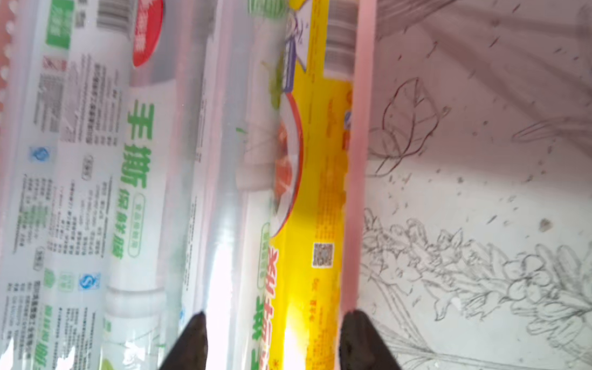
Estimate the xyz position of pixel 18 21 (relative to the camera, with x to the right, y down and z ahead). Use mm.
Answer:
(-181, -99, 214)

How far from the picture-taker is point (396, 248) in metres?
0.213

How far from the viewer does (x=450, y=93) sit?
0.660 ft

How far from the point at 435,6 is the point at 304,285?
0.159 meters

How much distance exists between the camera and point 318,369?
0.179 m

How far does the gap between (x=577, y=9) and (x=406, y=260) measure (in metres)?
0.151

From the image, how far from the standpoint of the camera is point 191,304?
19.7 cm

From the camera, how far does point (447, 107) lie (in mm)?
202

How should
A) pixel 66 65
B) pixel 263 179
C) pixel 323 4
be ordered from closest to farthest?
pixel 323 4, pixel 263 179, pixel 66 65

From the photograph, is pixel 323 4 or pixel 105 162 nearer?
pixel 323 4

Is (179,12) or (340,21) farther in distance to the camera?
(179,12)

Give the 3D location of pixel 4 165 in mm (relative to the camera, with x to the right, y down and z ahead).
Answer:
(-184, -12, 219)

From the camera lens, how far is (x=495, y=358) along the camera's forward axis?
20.5 centimetres

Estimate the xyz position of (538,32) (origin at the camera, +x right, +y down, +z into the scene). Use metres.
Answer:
(0.128, -0.076, 0.189)

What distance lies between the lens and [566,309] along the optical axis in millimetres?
196

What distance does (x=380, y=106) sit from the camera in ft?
0.690

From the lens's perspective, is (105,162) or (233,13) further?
(105,162)

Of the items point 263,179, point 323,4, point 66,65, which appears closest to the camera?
point 323,4

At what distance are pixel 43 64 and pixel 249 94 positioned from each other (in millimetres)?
141

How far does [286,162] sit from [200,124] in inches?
2.05

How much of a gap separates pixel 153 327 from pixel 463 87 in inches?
8.11

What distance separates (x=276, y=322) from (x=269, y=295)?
0.012 metres

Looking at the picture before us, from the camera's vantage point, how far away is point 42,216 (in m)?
0.227
